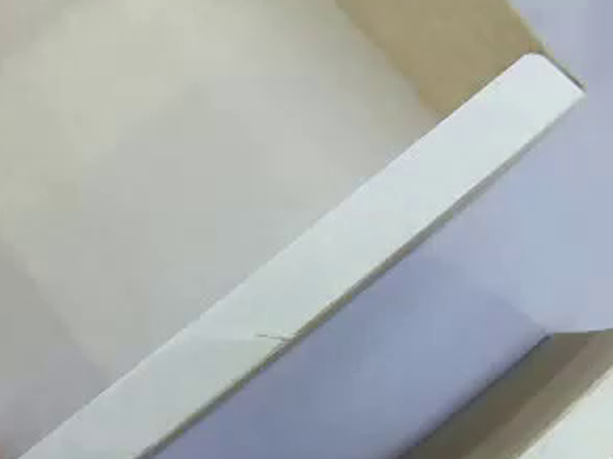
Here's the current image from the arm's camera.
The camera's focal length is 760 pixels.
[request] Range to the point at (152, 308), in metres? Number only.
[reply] 0.24
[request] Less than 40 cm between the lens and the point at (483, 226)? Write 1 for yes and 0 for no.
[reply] 1
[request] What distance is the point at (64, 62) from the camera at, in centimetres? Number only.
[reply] 25
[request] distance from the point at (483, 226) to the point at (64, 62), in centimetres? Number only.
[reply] 15
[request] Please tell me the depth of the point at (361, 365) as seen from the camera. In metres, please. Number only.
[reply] 0.24
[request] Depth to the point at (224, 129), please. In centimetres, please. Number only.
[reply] 25
